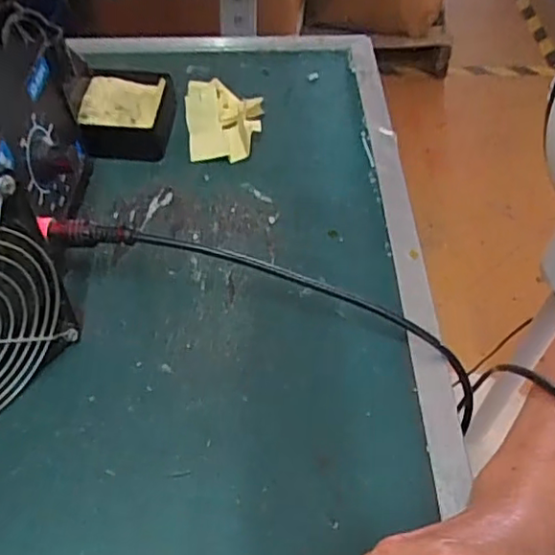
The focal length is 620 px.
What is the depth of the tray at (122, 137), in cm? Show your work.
Endpoints: (79, 124), (173, 123)
Physical size ≈ 6.8 cm
Size in the image = √((173 - 79)² + (124 - 123)²) = 94 px
Depth = focal length × physical size / size in the image = 620 × 6.8 / 94 = 44.9 cm
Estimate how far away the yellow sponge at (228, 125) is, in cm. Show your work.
Endpoints: (214, 78), (214, 161)
Physical size ≈ 6.1 cm
Size in the image = 161 - 78 = 83 px
Depth = focal length × physical size / size in the image = 620 × 6.1 / 83 = 45.6 cm
